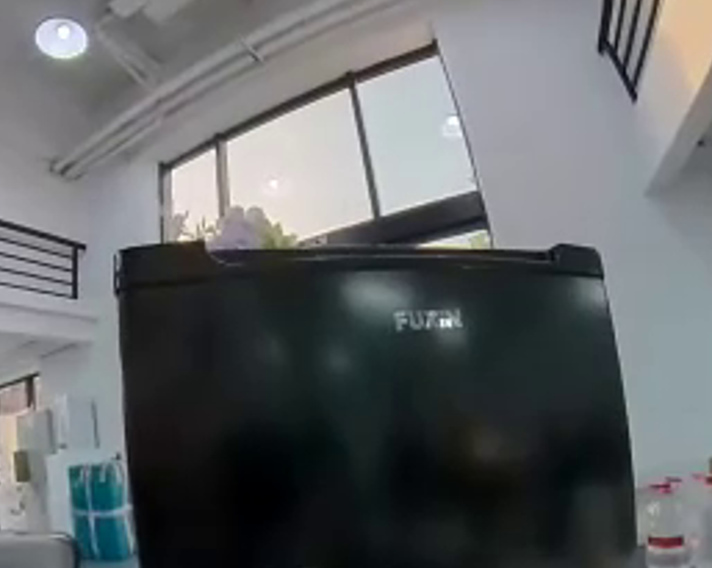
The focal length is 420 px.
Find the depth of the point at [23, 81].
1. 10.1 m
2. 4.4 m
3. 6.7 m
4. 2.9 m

2. 4.4 m

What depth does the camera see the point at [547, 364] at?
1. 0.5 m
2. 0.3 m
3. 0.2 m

2. 0.3 m

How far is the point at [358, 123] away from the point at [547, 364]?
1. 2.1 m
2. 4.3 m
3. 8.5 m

2. 4.3 m

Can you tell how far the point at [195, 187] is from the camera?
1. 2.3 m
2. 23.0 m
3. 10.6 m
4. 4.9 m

4. 4.9 m

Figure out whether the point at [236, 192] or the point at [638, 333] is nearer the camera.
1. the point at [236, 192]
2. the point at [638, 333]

2. the point at [638, 333]

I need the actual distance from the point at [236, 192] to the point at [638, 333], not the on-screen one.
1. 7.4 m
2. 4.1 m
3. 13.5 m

2. 4.1 m

